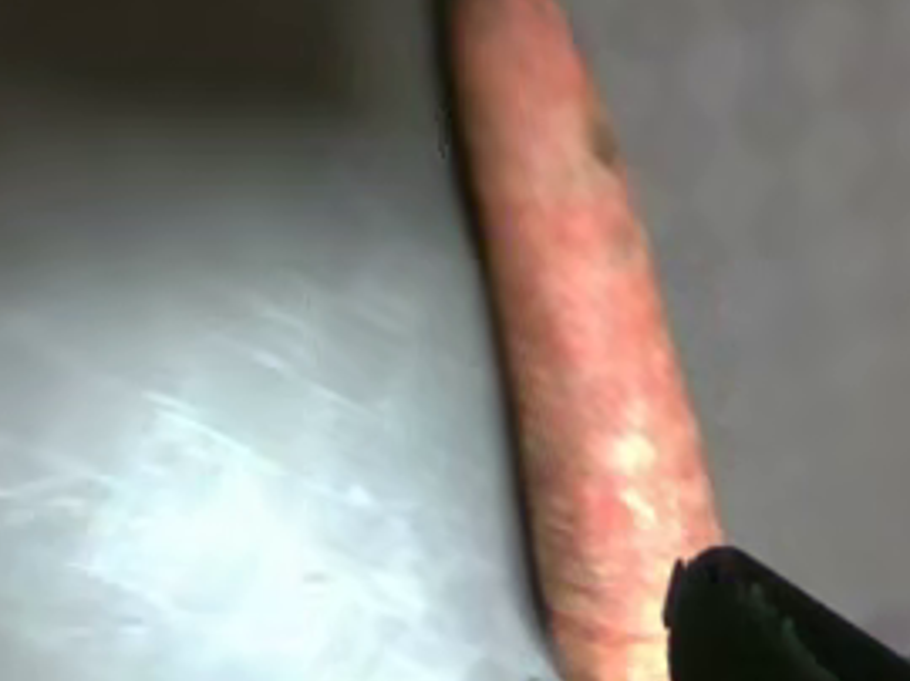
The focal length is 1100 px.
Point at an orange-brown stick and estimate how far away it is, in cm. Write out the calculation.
Location: (615, 470)
Edge pixels: (509, 375), (667, 341)
Apparent span = √((667 − 509)² + (375 − 341)²) = 162 px
True span ≈ 2.1 cm
Depth = focal length × true span / apparent span = 1100 × 2.1 / 162 = 14.3 cm
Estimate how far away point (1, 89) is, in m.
0.14
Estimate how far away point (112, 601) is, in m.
0.15
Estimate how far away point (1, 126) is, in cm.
13.8
